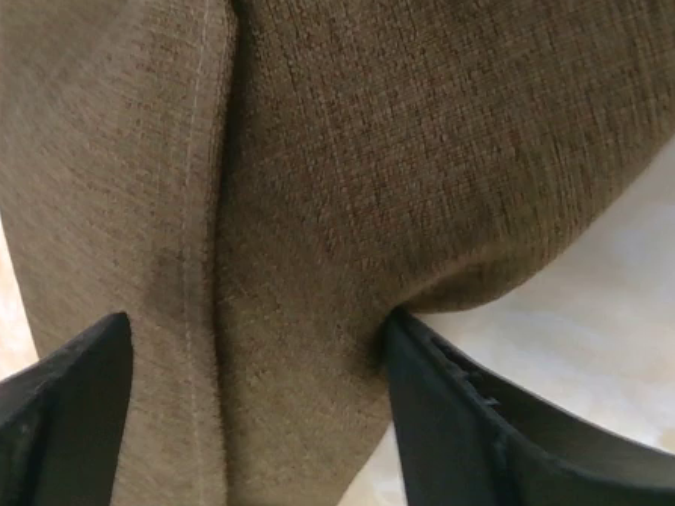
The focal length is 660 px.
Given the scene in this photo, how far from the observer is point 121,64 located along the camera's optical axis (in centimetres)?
15.6

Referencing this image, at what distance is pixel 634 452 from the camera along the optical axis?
78 mm

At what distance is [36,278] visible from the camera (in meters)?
0.206

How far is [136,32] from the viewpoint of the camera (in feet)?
0.493

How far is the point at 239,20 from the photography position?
136 millimetres

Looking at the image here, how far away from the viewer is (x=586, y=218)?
135mm

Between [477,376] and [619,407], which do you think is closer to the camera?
[477,376]

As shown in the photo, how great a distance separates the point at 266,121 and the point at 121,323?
52 millimetres

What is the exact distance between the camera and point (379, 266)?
14.0cm

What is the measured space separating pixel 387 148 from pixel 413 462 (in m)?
0.061

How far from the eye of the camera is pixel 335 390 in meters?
0.160

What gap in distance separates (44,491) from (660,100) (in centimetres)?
12.0

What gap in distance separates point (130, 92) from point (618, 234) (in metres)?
0.117

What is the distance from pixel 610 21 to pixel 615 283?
60 millimetres

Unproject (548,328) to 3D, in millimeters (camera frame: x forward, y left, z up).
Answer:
(163, -50, -18)

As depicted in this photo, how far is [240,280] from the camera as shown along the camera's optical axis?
0.500 feet

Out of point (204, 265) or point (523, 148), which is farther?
point (204, 265)

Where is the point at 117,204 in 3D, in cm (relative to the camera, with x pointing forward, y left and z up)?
(16.6, 5.8, 1.3)

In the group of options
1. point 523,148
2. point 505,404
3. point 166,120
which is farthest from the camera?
point 166,120

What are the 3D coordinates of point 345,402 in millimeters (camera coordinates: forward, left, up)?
(162, -1, -36)

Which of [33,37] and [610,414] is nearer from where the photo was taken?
[610,414]

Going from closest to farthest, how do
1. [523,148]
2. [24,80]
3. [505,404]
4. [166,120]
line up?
[505,404] < [523,148] < [166,120] < [24,80]

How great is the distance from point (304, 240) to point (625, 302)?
7.3cm
